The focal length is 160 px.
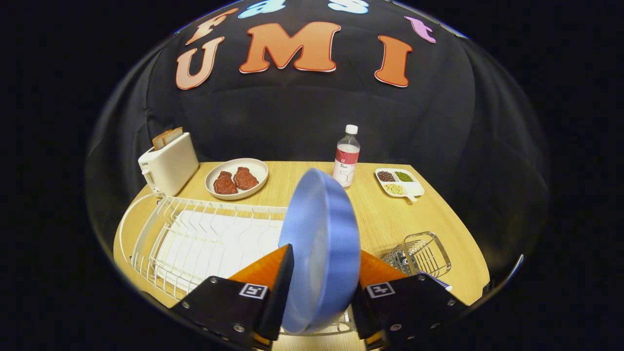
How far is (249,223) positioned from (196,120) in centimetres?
57.7

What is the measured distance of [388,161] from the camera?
673mm

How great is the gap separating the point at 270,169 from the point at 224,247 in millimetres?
334

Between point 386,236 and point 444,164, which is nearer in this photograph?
point 386,236

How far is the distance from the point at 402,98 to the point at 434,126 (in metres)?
0.23

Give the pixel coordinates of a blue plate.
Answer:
(322, 243)

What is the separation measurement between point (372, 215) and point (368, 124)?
0.41 meters

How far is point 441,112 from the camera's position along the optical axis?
0.50 m

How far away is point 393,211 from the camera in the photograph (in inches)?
15.00

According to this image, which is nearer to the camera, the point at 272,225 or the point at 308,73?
the point at 272,225

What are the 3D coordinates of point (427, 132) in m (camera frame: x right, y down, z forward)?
(0.518, -0.261, 0.575)

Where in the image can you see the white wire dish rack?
[195, 239]

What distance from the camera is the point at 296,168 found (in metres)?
0.54

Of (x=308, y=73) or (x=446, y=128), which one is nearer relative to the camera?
(x=308, y=73)

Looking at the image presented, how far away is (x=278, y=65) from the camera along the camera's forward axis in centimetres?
39.6

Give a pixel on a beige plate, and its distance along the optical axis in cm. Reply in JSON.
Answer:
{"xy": [237, 178], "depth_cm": 42.8}

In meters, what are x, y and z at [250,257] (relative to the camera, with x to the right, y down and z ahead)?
(-0.117, 0.157, 0.241)

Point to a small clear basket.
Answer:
[421, 253]

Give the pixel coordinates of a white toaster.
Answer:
(167,163)

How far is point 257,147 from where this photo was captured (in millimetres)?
601

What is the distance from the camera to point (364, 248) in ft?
0.93

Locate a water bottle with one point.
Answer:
(347, 156)

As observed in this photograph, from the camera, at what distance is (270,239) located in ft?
0.94
